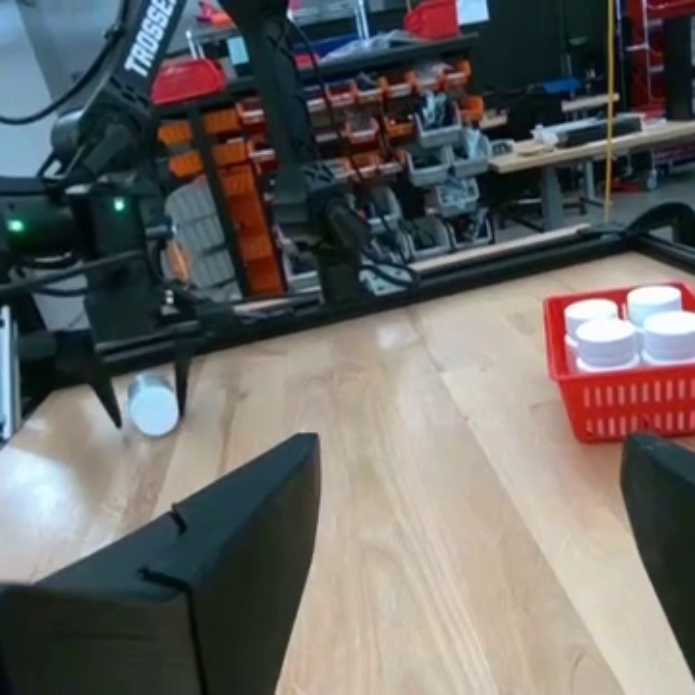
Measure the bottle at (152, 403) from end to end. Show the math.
Real size ≈ 6.2 cm
Edges: (152, 371), (152, 437)
Size in the image = 437 - 371 = 66 px
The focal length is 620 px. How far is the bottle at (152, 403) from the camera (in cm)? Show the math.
Depth = focal length × real size / size in the image = 620 × 6.2 / 66 = 58.2 cm
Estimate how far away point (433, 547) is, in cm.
35.0
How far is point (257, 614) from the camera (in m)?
0.08
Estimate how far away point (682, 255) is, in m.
0.70
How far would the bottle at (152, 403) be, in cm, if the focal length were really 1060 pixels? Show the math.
Depth = focal length × real size / size in the image = 1060 × 6.2 / 66 = 99.6 cm
